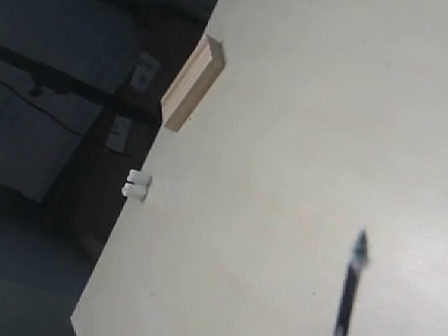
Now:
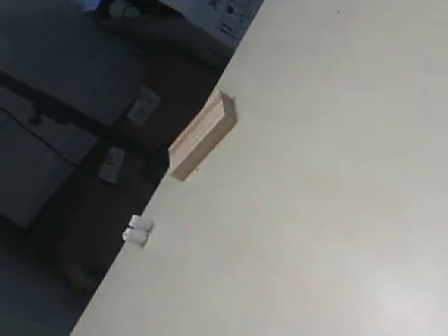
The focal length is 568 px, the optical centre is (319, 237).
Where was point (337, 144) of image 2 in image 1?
[323, 70]
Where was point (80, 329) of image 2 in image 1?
[90, 288]
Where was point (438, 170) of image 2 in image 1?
[423, 80]
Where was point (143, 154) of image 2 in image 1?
[147, 119]
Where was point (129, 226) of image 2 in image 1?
[128, 181]
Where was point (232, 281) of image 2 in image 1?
[228, 222]
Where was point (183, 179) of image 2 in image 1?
[176, 130]
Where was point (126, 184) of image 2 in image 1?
[133, 152]
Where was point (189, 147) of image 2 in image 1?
[180, 96]
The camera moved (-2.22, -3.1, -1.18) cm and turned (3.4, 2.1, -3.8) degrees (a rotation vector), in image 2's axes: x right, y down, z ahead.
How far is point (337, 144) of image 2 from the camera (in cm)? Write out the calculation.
Same point in image 1: (323, 70)
Lens distortion: small
With the camera's turn undone = (323, 70) rotated by (-3.4, -2.1, 3.8) degrees = (312, 106)
Shift in y = 106 - 144 = -38 px
Pixels from centre = 106 - 237 = -131 px
Depth = (focal length · move down - pixels from centre · move ahead) / shift = (568 · (-3.1) - (-131) · (-1.18)) / (-38) = (-1760.8 - 154.58) / (-38) = -1915.38 / (-38) = 50.4 cm
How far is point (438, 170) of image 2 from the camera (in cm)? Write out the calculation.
Same point in image 1: (423, 80)
Lens distortion: small
With the camera's turn undone = (423, 80) rotated by (-3.4, -2.1, 3.8) degrees = (409, 123)
Shift in y = 123 - 170 = -47 px
Pixels from centre = 123 - 237 = -114 px
Depth = (focal length · move down - pixels from centre · move ahead) / shift = (568 · (-3.1) - (-114) · (-1.18)) / (-47) = (-1760.8 - 134.52) / (-47) = -1895.32 / (-47) = 40.3 cm
